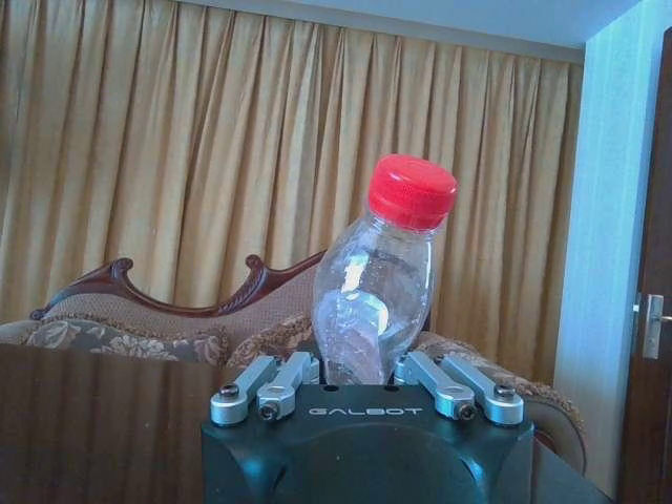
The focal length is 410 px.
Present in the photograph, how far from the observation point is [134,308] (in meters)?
1.73

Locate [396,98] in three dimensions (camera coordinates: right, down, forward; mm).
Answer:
(385, -930, 2431)

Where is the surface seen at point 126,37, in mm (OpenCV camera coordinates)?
(-1150, -1223, 2285)

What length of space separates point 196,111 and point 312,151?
684 mm

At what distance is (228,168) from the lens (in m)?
2.33

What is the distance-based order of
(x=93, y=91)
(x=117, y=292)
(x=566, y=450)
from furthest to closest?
(x=93, y=91) > (x=117, y=292) > (x=566, y=450)

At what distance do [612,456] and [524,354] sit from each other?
88.1 cm

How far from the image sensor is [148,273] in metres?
2.31

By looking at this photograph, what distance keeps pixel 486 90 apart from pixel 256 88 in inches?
54.22

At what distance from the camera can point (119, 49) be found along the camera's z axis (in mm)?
2281

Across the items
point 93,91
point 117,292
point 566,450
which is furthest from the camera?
point 93,91

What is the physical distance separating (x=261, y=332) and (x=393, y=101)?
160.3cm

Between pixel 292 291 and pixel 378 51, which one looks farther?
pixel 378 51

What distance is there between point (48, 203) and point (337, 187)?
1.61 meters

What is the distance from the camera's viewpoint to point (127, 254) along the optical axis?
228.6 cm

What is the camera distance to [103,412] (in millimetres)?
425

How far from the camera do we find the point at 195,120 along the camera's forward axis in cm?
230.1

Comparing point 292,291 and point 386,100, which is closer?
point 292,291

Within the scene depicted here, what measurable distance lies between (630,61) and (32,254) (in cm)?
310.4

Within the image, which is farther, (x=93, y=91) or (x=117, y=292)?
(x=93, y=91)

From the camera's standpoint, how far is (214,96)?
2333 millimetres

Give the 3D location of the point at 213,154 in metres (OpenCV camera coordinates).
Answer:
(-0.673, -0.572, 2.346)

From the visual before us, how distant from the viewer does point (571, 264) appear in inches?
78.70
